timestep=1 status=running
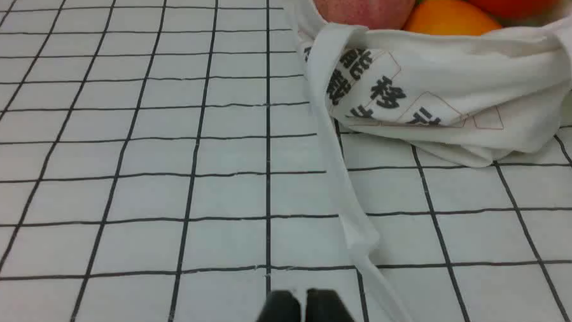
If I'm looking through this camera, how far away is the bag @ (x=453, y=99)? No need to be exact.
0.33 meters

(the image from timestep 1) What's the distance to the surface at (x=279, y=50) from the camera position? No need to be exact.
0.48 meters

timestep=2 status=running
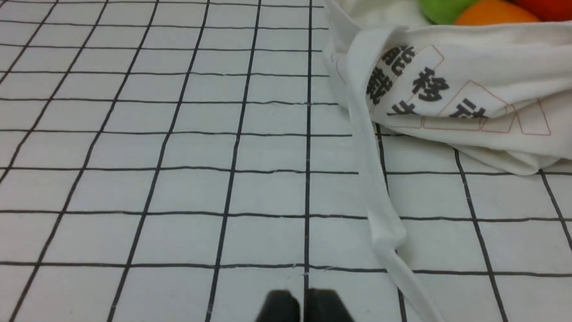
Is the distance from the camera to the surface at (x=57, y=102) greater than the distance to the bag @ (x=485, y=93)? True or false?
true

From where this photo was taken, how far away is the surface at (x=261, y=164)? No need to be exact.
0.36 meters

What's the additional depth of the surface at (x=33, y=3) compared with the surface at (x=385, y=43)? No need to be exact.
0.21 meters

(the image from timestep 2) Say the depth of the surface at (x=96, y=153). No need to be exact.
0.37 meters

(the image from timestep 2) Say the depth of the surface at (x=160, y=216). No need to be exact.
0.33 meters

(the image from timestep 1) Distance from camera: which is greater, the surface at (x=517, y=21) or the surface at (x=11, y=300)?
the surface at (x=517, y=21)

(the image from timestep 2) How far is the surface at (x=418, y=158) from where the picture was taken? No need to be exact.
0.37 meters

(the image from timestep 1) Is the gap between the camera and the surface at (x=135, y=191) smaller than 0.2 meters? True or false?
false

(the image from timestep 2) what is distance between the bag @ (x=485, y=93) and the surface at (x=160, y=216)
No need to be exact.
0.20 meters

